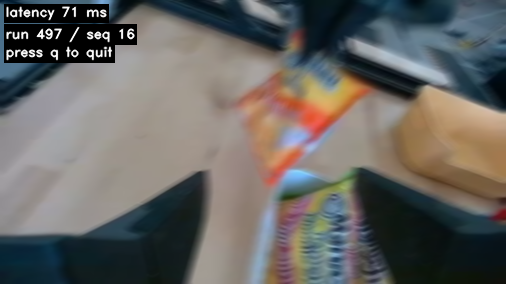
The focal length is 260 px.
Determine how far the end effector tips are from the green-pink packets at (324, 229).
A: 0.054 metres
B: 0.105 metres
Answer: B
